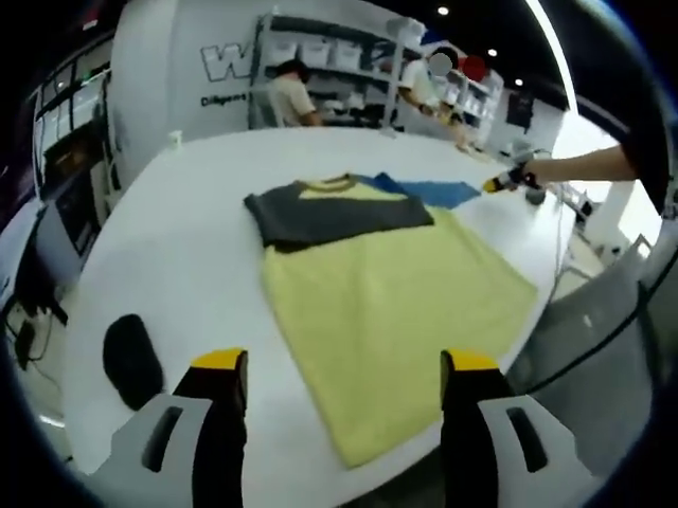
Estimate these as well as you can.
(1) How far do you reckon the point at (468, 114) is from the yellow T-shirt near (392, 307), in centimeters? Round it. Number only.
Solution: 435
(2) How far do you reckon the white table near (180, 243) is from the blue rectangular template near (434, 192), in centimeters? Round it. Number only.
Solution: 55
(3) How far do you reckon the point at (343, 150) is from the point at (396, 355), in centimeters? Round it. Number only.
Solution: 68
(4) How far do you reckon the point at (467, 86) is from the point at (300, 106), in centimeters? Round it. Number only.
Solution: 323
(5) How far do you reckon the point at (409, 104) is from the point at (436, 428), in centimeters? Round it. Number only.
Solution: 186
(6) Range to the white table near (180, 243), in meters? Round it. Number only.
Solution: 0.27
